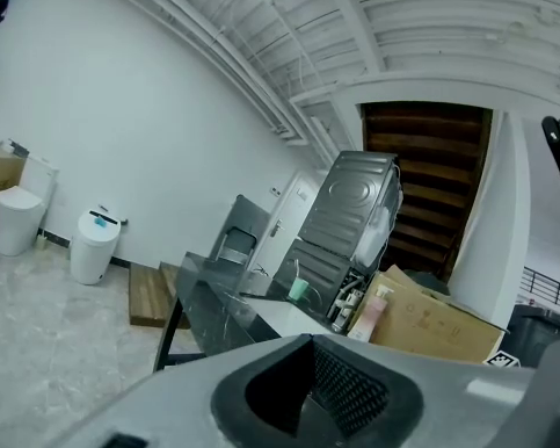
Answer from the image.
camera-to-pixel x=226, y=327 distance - 0.35 m.
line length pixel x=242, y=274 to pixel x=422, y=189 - 2.09 m.
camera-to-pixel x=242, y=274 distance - 0.76 m.
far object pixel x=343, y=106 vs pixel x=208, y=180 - Pixel x=208, y=180.
